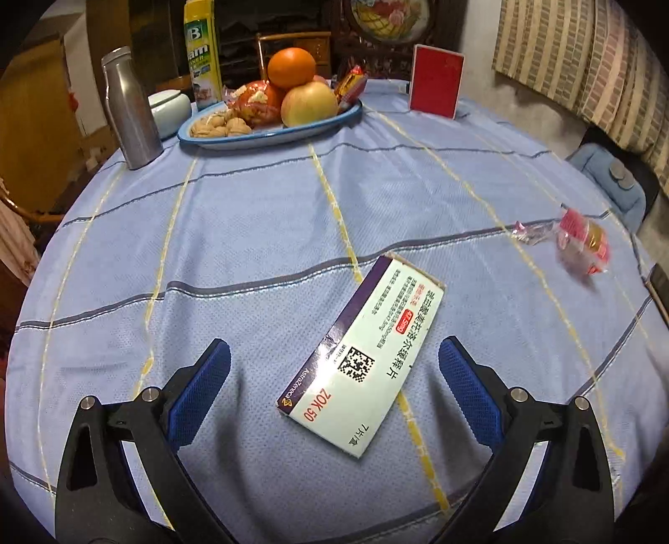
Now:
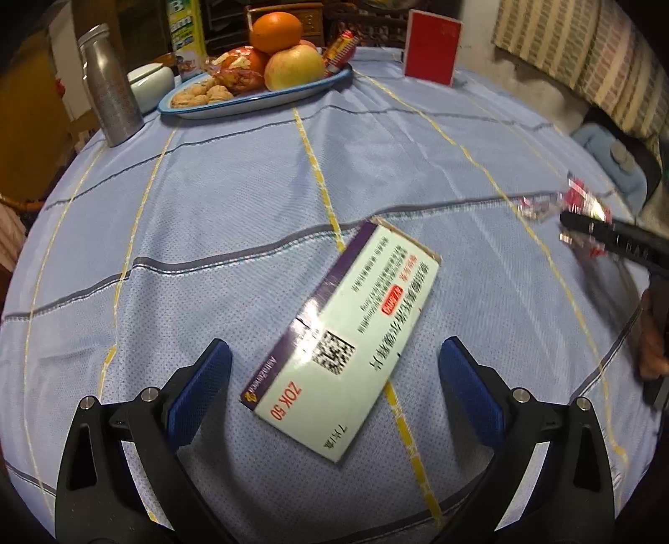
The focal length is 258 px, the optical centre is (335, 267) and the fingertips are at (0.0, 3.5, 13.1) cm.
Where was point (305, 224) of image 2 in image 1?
[327, 256]
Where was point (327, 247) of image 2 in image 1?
[346, 277]
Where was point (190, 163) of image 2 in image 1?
[214, 194]
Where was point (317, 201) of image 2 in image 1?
[336, 236]
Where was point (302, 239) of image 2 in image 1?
[325, 270]
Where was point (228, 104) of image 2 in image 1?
[248, 139]
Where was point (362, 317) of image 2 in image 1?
[380, 335]
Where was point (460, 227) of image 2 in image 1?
[462, 258]
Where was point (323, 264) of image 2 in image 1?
[343, 292]
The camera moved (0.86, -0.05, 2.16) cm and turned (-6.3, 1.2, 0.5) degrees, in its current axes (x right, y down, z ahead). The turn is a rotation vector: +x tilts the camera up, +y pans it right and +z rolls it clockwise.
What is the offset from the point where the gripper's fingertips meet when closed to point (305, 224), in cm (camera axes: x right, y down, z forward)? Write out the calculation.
Same point in image 1: (327, 256)
Lens distortion: too large to triangulate
Estimated depth: about 15.3 cm
Right of the camera = (x - centre x) * depth / focal length = (305 - 335) * 15.3 / 258 = -1.8 cm
Down from the camera = (y - centre y) * depth / focal length = (224 - 267) * 15.3 / 258 = -2.5 cm
From the fingertips = (right, down, depth) - fingertips = (-1.8, -2.5, 15.3) - (0.0, 3.5, 13.1) = (-1.8, -6.0, 2.2) cm
Between the fingers? no
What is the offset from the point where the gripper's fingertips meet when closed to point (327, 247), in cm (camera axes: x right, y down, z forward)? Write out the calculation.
Same point in image 1: (346, 277)
Lens distortion: small
Corrected for the turn = (346, 277) rotated by (6.3, -1.2, -0.5) degrees = (341, 249)
Parallax in x = 341 - 327 = 14 px
Pixels from centre = 341 - 335 = 6 px
Depth = (focal length * move right - pixels from centre * move ahead) / parallax = (258 * 0.86 - 6 * 2.16) / 14 = (221.88 - 12.96) / 14 = 208.92 / 14 = 14.9 cm
Right of the camera = (x - centre x) * depth / focal length = (327 - 335) * 14.9 / 258 = -0.5 cm
Down from the camera = (y - centre y) * depth / focal length = (247 - 267) * 14.9 / 258 = -1.2 cm
From the fingertips = (right, down, depth) - fingertips = (-0.5, -1.2, 14.9) - (0.0, 3.5, 13.1) = (-0.5, -4.7, 1.8) cm
Between the fingers? no
